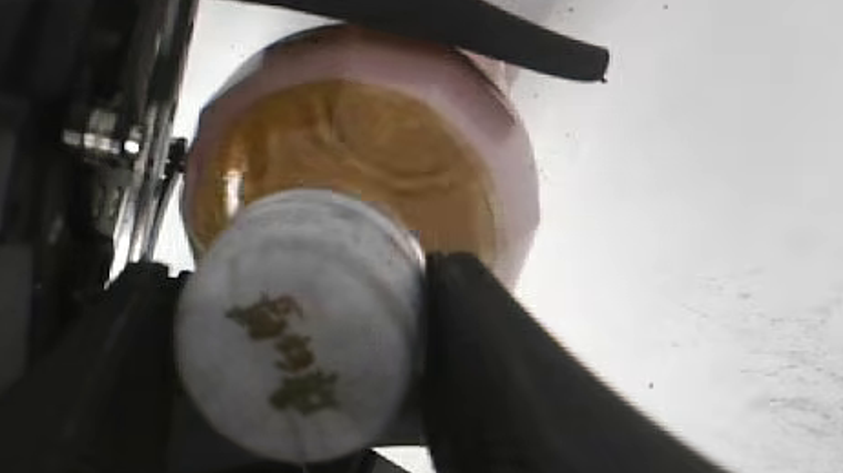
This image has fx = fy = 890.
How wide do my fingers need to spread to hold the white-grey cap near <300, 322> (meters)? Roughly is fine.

roughly 0.03 meters

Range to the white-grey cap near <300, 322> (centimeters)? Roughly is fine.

roughly 10 centimeters

